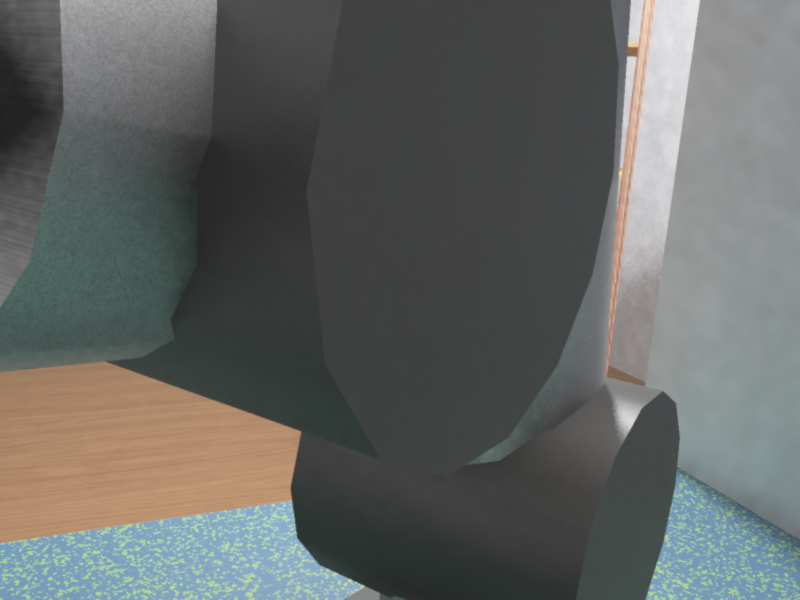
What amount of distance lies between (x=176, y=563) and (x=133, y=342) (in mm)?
356

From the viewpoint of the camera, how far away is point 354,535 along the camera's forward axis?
285mm

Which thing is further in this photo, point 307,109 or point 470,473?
point 470,473

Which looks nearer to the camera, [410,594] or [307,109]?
[307,109]

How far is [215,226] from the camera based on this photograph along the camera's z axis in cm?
10.6

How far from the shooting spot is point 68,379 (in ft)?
8.703

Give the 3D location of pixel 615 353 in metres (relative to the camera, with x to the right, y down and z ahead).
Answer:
(0.834, 0.207, 3.144)

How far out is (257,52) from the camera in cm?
10.0

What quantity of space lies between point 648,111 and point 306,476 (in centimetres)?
288.8

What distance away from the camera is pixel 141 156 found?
0.318ft

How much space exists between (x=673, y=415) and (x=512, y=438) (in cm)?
7.6

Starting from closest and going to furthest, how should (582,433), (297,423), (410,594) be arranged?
(297,423)
(582,433)
(410,594)

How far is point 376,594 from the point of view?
0.363 meters

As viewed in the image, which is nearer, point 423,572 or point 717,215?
point 423,572

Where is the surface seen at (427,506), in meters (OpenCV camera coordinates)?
(0.009, 0.068, 0.266)

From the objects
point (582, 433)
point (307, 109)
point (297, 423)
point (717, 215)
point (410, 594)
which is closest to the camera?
point (307, 109)

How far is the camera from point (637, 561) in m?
0.292

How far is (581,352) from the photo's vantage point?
256 millimetres

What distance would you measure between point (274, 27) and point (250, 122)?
1.2 centimetres

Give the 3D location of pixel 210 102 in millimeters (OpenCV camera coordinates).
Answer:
(-24, -25, 104)

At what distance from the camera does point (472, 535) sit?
0.257 metres

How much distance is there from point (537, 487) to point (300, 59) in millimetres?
183

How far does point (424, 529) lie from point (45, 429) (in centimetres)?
224.7
